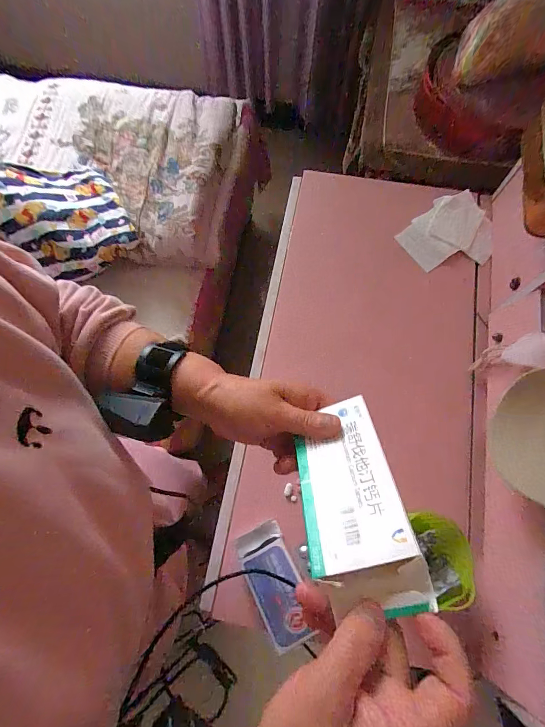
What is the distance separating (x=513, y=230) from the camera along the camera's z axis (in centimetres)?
62.7

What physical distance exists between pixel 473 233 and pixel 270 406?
598 mm

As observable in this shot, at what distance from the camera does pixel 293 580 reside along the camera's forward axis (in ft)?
1.562

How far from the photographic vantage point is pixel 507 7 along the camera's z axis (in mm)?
577

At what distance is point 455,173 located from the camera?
764 millimetres

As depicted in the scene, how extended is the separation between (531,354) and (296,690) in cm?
48.4

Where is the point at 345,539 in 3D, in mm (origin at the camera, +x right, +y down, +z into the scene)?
(46, 111, 223)

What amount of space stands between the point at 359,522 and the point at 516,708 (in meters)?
0.403

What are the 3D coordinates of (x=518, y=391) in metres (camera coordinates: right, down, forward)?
(0.352, 0.040, 0.502)

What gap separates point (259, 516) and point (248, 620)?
0.439ft

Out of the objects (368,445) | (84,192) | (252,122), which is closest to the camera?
(368,445)

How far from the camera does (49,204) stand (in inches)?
29.74

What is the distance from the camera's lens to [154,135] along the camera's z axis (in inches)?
33.38

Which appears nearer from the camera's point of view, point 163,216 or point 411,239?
point 411,239

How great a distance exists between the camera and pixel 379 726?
0.565 feet

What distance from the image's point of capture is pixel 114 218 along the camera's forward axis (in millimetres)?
784

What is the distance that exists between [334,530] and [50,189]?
91.1 cm

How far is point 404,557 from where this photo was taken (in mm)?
203

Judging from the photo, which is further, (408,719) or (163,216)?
(163,216)

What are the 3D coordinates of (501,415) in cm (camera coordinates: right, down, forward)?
(33.7, 7.6, 51.6)

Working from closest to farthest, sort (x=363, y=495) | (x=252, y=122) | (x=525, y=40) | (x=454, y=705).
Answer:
(x=454, y=705), (x=363, y=495), (x=525, y=40), (x=252, y=122)

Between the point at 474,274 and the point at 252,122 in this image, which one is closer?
the point at 474,274

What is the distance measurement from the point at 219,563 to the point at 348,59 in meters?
0.995
